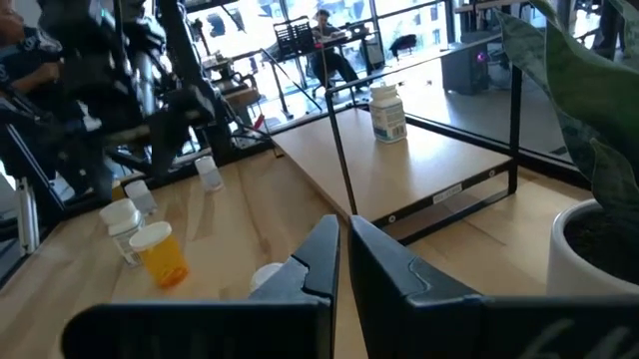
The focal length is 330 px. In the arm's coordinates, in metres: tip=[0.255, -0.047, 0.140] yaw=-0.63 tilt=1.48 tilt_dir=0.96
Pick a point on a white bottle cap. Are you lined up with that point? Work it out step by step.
White bottle cap: at (154, 233)
Where the gripper would land if lowered straight down: below the image
Offset right in the image ≈ -0.223 m
Offset up in the image ≈ 0.210 m
Image right, in the arm's axes = (cos(yaw), sin(yaw)) = (cos(-0.63), sin(-0.63)) = (0.808, -0.589)
Image up, in the arm's axes = (-sin(yaw), cos(yaw)) = (0.589, 0.808)
Move = offset right × image right + offset up × image up = -0.223 × (0.808, -0.589) + 0.210 × (0.589, 0.808) = (-0.056, 0.301) m
Goal = tip + move = (0.255, -0.047) + (-0.056, 0.301) = (0.199, 0.254) m
Distance to move = √((-0.056)² + 0.301²) = 0.306 m
Lined up (within 0.02 m)? 0.306 ≥ 0.02, so no
